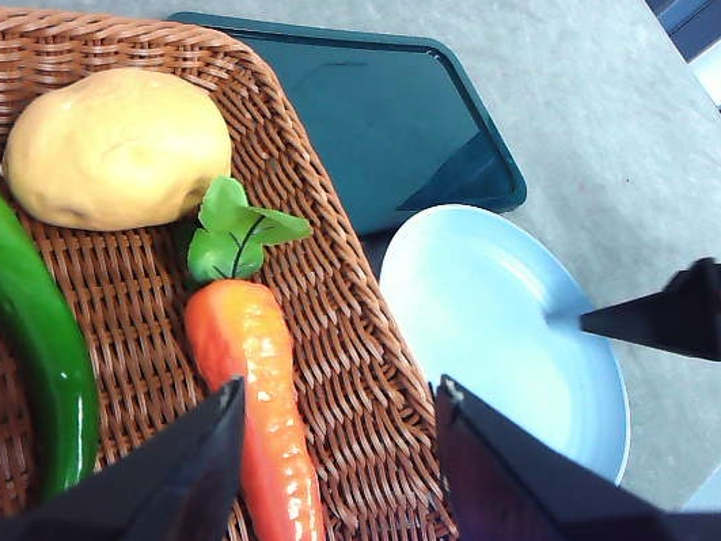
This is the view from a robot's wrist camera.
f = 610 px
larger camera distance the brown woven wicker basket seen at (357, 355) or the long glossy green pepper seen at (12, 306): The brown woven wicker basket
farther from lens, point (683, 335) or the rounded yellow-brown potato seen at (118, 147): Point (683, 335)
further back: point (655, 89) or point (295, 494): Point (655, 89)
measured distance the rounded yellow-brown potato seen at (118, 147) to point (295, 494): 15cm
point (317, 185) observed depth: 29cm
